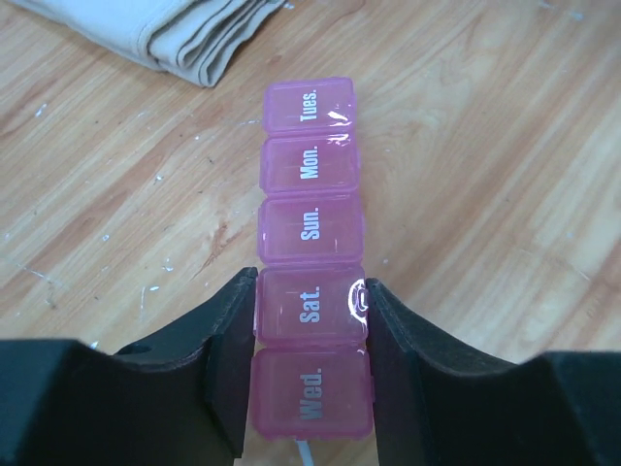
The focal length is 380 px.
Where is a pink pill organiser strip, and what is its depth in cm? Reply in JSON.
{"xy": [311, 383], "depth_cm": 12.0}
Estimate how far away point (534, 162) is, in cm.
17.5
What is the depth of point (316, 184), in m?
0.147
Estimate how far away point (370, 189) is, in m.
0.180
